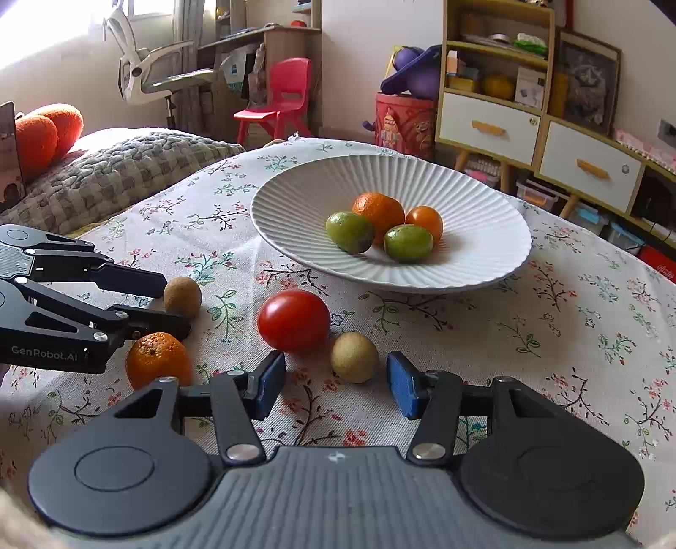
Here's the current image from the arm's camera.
Pixel [601, 265] sits two hundred forty-two millimetres from the camera.
Along the camera's viewing axis, pixel [508, 248] is one hundred ninety millimetres out.
The image puts pixel [352, 385] at a depth of one hundred fifty-two millimetres.
Seen from the camera, pixel [154, 270] lies at a depth of two hundred twenty-four millimetres.
The range from the camera to pixel [317, 175] is two hundred seventy-seven millimetres.
